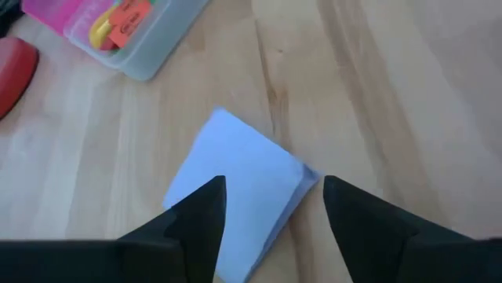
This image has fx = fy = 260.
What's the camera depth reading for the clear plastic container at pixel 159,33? 209 millimeters
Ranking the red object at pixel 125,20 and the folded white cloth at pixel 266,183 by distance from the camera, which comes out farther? the red object
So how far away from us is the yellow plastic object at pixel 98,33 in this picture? 260 millimeters
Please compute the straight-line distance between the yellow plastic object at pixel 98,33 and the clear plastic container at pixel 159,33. 100 millimeters
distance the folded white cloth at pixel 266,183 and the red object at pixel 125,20 211 millimeters
